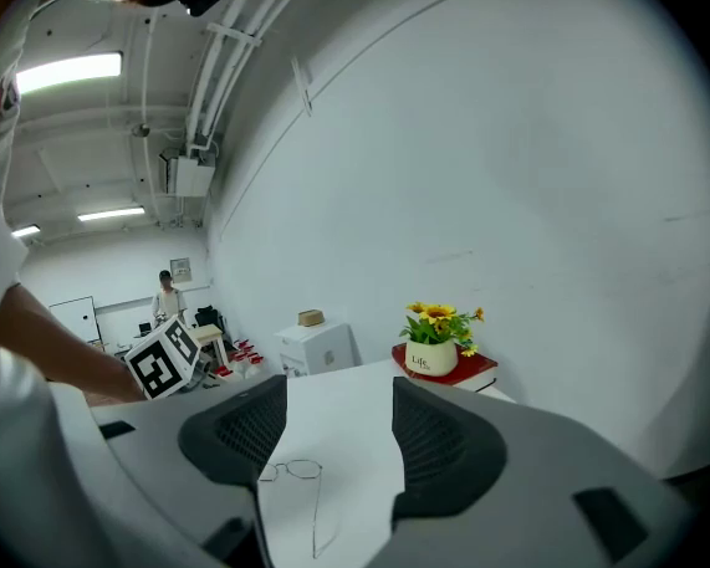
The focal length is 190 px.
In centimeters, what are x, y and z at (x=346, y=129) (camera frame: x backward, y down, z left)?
(-78.0, -76.6, 3.0)

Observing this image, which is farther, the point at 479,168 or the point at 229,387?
the point at 479,168

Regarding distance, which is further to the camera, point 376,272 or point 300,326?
point 300,326

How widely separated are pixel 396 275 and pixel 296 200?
0.828m

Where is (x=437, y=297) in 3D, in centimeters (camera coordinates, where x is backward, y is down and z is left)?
(-65.6, 4.9, -29.8)

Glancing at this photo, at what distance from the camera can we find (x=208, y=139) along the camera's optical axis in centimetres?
139.9

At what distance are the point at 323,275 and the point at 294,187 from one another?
2.098 feet

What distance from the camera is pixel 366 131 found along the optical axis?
714mm

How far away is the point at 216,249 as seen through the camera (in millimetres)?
2879

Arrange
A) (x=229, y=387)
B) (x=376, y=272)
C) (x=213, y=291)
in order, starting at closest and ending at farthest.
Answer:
1. (x=229, y=387)
2. (x=376, y=272)
3. (x=213, y=291)

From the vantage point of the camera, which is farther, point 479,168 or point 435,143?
point 435,143

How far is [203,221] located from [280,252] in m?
4.085

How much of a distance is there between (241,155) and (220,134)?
870 millimetres

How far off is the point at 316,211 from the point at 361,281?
1.600 ft

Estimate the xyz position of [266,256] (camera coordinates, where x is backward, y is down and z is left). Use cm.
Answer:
(-151.9, -24.1, 76.6)

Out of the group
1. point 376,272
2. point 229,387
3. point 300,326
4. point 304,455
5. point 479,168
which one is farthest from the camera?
point 300,326

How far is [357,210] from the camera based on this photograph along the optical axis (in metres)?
0.827

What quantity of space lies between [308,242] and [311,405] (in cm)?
89.6

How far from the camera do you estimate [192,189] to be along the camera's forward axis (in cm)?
216.1

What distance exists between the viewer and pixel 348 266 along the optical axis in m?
0.917

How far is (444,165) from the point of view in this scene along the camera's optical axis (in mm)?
553

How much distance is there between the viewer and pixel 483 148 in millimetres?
461

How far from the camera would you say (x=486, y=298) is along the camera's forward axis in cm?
54.5
